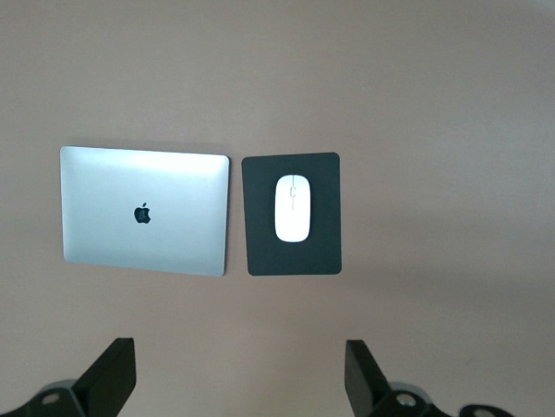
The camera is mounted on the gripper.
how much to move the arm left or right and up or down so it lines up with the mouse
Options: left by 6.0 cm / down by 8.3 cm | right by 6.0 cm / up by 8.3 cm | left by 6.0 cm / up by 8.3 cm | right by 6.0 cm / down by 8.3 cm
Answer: right by 6.0 cm / up by 8.3 cm
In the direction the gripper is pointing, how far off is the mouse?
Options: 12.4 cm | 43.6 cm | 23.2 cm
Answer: 43.6 cm
